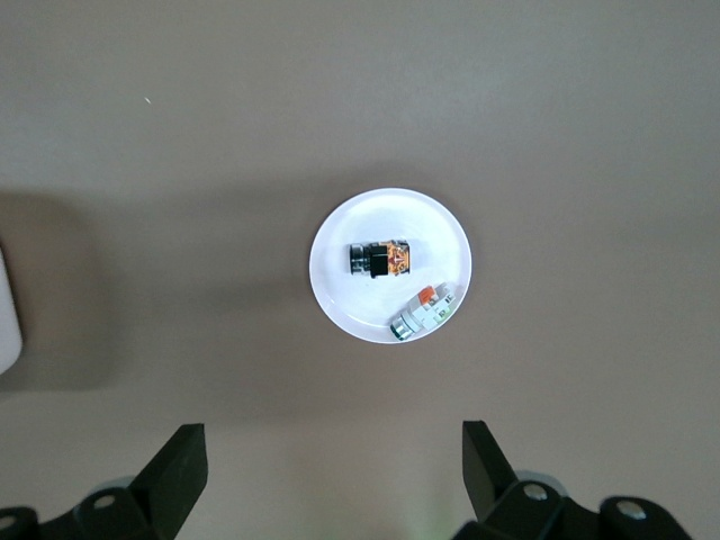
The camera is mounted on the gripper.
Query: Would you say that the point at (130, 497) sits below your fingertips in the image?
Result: Yes.
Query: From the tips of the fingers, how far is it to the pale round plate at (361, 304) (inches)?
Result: Estimated at 14.4 inches.
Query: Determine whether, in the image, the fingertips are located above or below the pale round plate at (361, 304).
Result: In the image, the fingertips are below the pale round plate at (361, 304).
